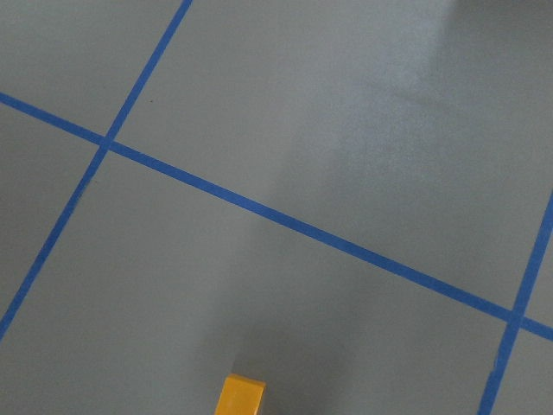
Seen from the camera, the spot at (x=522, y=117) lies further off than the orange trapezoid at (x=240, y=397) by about five centimetres.
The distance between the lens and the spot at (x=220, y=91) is thirty-nine centimetres.
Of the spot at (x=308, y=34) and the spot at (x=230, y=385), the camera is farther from the spot at (x=308, y=34).
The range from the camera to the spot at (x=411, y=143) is thirty-seven centimetres.
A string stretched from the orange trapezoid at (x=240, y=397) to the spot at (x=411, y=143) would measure twenty-six centimetres.
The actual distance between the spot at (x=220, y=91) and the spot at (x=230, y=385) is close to twenty-seven centimetres.
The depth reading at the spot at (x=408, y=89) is thirty-eight centimetres.
